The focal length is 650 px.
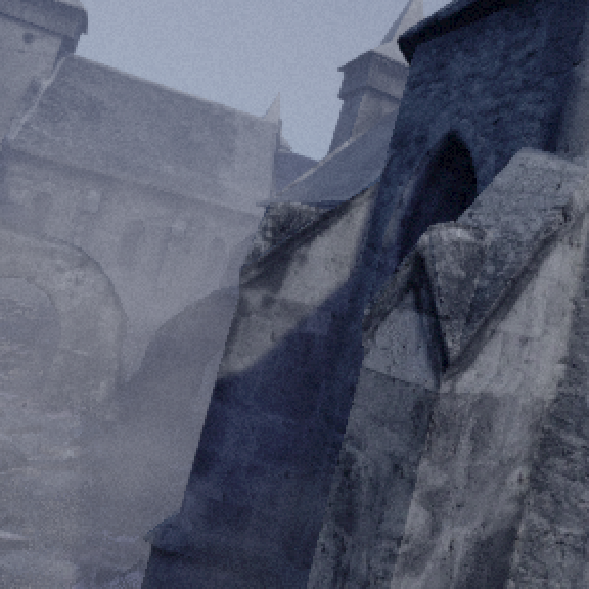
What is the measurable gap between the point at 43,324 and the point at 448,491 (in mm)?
25558

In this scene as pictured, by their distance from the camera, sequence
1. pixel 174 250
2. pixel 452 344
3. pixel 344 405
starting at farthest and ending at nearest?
1. pixel 174 250
2. pixel 344 405
3. pixel 452 344

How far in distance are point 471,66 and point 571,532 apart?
3.55 meters

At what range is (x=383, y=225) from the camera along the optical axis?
5.97m

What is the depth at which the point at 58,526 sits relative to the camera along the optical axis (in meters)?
11.5

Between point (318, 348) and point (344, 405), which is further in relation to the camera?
point (318, 348)

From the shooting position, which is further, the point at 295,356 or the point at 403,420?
the point at 295,356

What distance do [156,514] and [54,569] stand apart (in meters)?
2.02

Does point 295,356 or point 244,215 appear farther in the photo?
point 244,215

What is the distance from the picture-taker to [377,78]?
29563mm

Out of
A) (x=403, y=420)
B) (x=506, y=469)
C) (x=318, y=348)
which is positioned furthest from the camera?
(x=318, y=348)

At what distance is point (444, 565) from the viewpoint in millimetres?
3413

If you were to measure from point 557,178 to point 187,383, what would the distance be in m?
15.2

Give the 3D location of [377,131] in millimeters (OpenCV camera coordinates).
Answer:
(3680, -7119, 27767)

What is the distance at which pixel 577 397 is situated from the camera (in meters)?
3.71

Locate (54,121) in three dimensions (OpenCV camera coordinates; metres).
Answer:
(-11.99, -9.17, 36.28)

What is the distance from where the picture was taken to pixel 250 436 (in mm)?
6578

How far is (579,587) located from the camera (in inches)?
145

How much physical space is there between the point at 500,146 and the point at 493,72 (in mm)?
697

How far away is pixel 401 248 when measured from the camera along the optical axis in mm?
5845

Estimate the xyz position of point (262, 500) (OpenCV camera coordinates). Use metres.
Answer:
(-0.21, 1.86, 6.54)

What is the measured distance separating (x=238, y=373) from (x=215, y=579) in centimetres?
182

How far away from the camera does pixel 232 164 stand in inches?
1540
